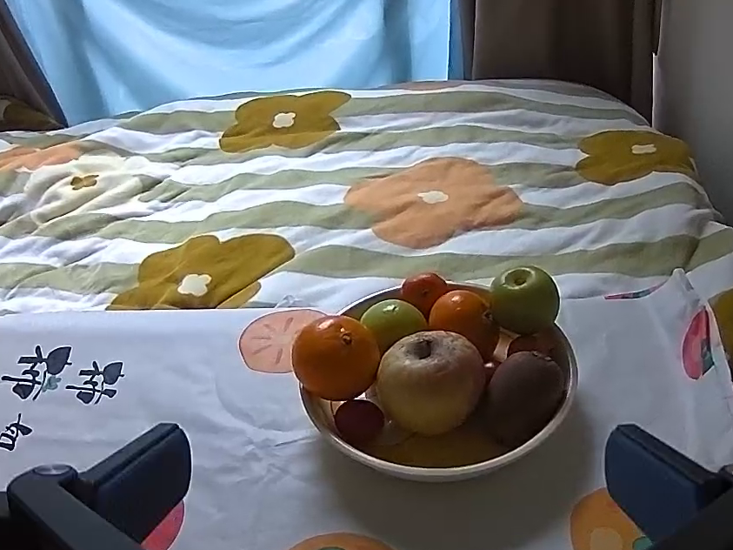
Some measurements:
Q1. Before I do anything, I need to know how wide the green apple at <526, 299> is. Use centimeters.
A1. 5.2 centimetres.

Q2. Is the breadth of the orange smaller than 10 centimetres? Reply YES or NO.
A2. YES.

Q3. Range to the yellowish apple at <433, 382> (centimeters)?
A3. 41.5 centimetres.

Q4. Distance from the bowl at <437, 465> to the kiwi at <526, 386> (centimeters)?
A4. 8.0 centimetres.

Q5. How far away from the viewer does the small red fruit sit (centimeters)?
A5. 43.9 centimetres.

